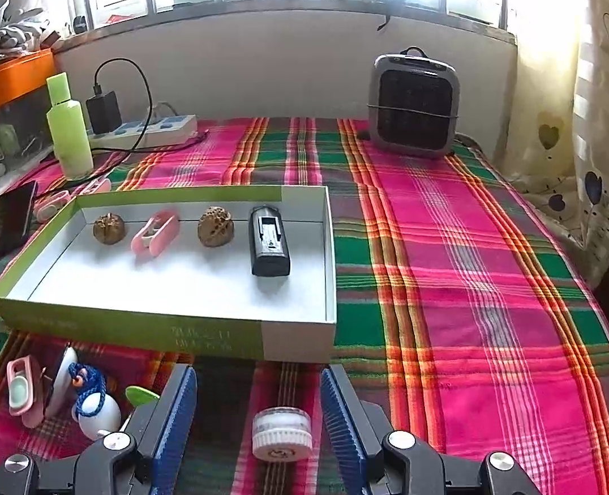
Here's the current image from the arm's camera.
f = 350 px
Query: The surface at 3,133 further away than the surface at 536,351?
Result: yes
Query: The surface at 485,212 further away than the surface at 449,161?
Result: no
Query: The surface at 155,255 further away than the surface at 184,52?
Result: no
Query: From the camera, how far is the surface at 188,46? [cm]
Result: 56 centimeters
